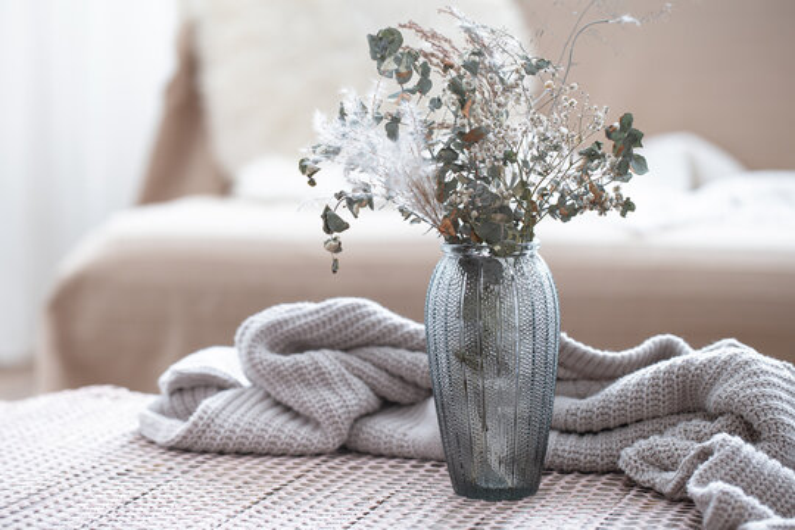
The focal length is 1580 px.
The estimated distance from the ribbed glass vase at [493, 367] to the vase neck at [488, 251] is 0.1 meters.
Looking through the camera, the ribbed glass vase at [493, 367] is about 1.5 meters away.
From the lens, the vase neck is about 1.5 meters away.
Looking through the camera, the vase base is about 1.6 meters away.
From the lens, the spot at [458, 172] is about 1.5 meters away.
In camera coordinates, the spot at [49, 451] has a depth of 1.8 meters.
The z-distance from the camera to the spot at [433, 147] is 1.5 meters.
